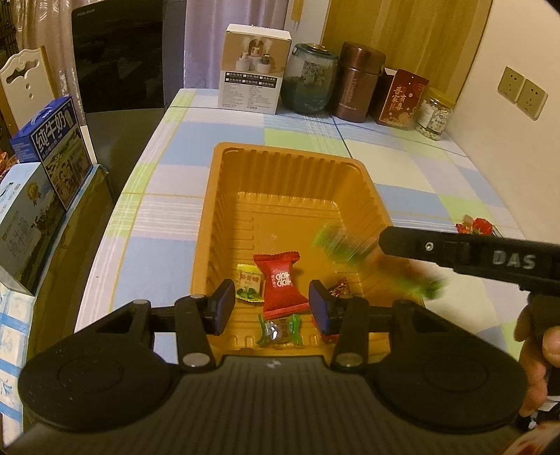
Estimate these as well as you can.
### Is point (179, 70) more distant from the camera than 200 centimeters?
no

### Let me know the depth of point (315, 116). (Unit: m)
Around 0.587 meters.

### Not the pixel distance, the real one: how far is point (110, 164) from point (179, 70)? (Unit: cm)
Roughly 43.1 centimeters in a straight line.

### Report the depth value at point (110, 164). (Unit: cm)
Close to 82.8 centimeters.

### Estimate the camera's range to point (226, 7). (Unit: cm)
The depth is 103.1 centimeters.

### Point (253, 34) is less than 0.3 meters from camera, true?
no

